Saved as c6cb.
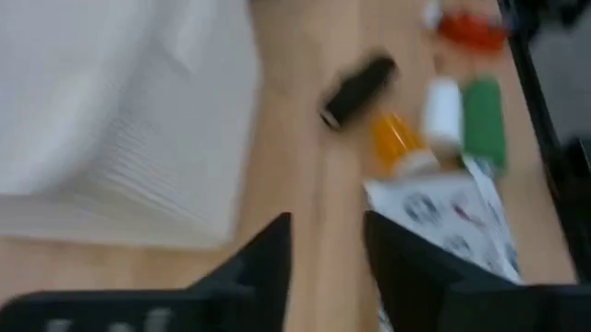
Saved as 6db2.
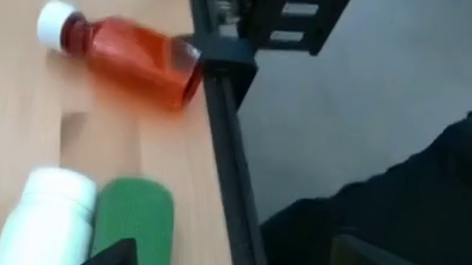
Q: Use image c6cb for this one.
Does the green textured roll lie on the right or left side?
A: right
